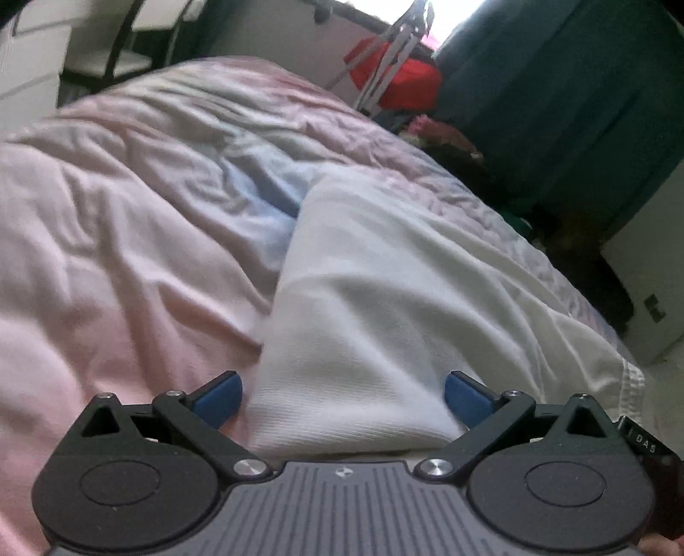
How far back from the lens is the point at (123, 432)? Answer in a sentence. The distance from the camera to the point at (123, 432) is 6.3 cm.
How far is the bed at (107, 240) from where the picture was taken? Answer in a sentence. From the viewpoint of this photo, the bed at (107, 240) is 16.2 cm away.
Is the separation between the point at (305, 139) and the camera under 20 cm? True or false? false
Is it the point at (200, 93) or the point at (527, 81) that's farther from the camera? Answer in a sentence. Out of the point at (200, 93) and the point at (527, 81), the one further from the camera is the point at (527, 81).
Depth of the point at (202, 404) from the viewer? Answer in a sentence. The camera sees the point at (202, 404) at a depth of 9.9 cm.
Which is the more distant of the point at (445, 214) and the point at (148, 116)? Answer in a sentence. When the point at (445, 214) and the point at (148, 116) are compared by camera distance, the farther is the point at (445, 214).
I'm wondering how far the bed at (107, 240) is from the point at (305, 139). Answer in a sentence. A string stretched from the point at (305, 139) to the bed at (107, 240) would measure 29.9 cm.
